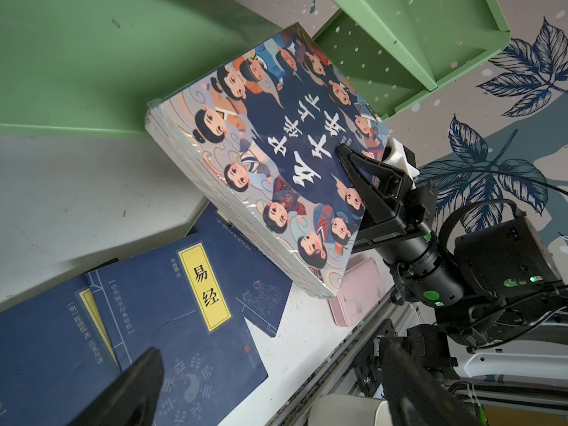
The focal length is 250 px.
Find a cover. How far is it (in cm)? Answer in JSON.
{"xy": [144, 289], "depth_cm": 24.9}
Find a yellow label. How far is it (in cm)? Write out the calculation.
Pixel: (193, 257)
Endpoints: (189, 247), (220, 324)
Apparent size = √((220 − 189)² + (324 − 247)²) = 83 px
Real size ≈ 9.2 cm
Distance = focal length × real size ÷ apparent size = 250 × 9.2 ÷ 83 = 27.7 cm
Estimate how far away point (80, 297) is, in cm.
22.4
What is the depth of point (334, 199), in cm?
22.3
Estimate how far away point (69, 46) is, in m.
0.165
